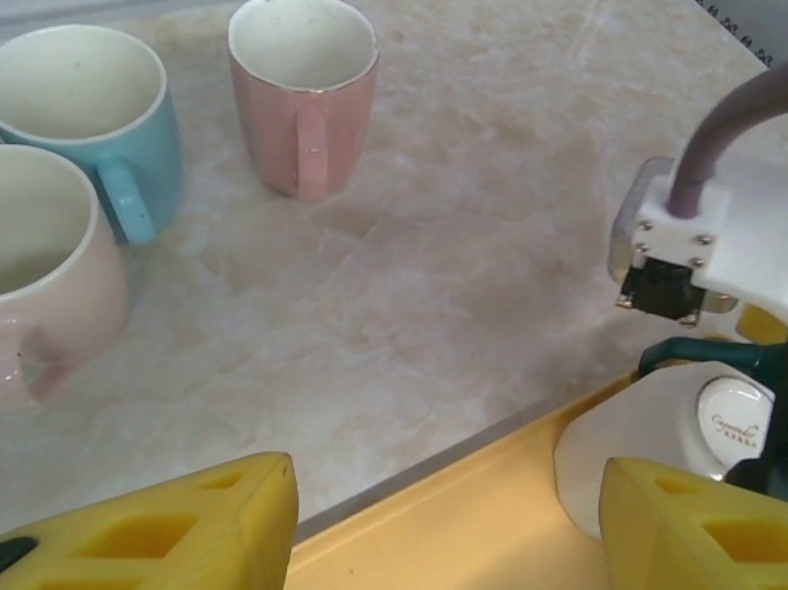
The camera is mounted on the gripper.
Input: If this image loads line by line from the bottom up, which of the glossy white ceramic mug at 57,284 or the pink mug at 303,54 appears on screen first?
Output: The glossy white ceramic mug
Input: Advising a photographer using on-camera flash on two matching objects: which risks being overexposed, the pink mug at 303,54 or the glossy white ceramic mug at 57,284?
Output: The glossy white ceramic mug
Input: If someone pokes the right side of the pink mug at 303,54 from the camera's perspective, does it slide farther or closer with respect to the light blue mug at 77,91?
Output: Closer
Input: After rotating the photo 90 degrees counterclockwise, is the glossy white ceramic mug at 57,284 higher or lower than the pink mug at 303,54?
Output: Lower
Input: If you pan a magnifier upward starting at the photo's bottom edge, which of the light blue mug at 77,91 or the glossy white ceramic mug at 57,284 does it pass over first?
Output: The glossy white ceramic mug
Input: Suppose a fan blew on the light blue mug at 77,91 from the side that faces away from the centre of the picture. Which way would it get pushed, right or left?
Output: Right
